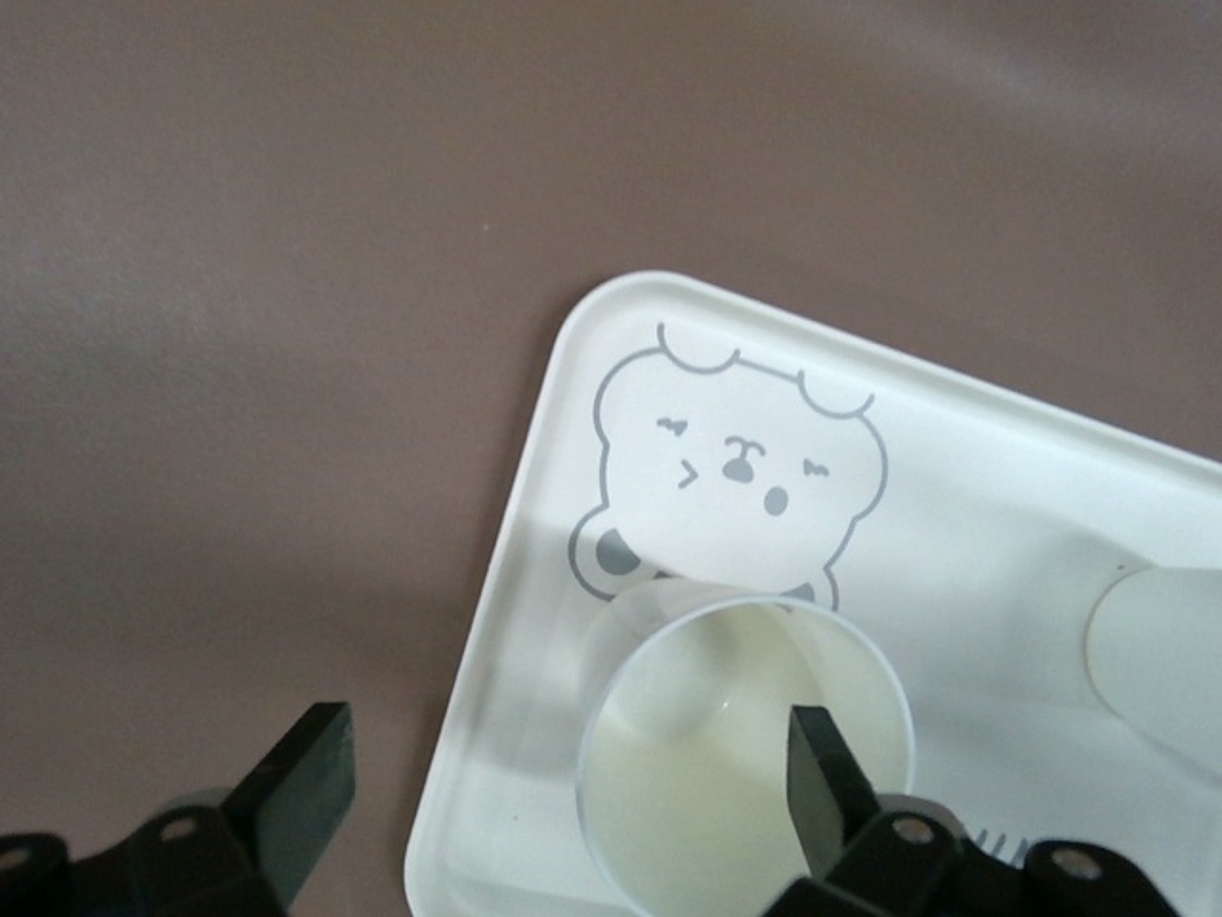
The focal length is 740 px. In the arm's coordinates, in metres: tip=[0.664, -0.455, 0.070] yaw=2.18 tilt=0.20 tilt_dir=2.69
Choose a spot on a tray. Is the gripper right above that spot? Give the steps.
Tray: pixel (722, 438)
Spot straight below the gripper: (547, 669)
Gap right in the image ≈ 0.058 m
Gap up in the image ≈ 0.071 m
Image right, in the arm's axes = (cos(yaw), sin(yaw)) = (cos(2.18), sin(2.18)) = (-0.572, 0.820)
Image up, in the arm's axes = (-sin(yaw), cos(yaw)) = (-0.820, -0.572)
Move = gap right × image right + gap up × image up = 0.058 × (-0.572, 0.820) + 0.071 × (-0.820, -0.572) = (-0.091, 0.007) m
Target = tip + move = (0.664, -0.455) + (-0.091, 0.007) = (0.573, -0.448) m
Distance to move = √((-0.091)² + 0.007²) = 0.091 m
Lined up (within 0.02 m)? 0.091 ≥ 0.02, so no
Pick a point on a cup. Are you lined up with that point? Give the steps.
Cup: pixel (697, 669)
Spot straight below the gripper: (547, 669)
Gap right in the image ≈ 0.047 m
Gap up in the image ≈ -0.002 m
Image right, in the arm's axes = (cos(yaw), sin(yaw)) = (cos(2.18), sin(2.18)) = (-0.572, 0.820)
Image up, in the arm's axes = (-sin(yaw), cos(yaw)) = (-0.820, -0.572)
Move = gap right × image right + gap up × image up = 0.047 × (-0.572, 0.820) + (-0.002) × (-0.820, -0.572) = (-0.025, 0.040) m
Target = tip + move = (0.664, -0.455) + (-0.025, 0.040) = (0.639, -0.415) m
Distance to move = √((-0.025)² + 0.040²) = 0.047 m
Lined up (within 0.02 m)? 0.047 ≥ 0.02, so no
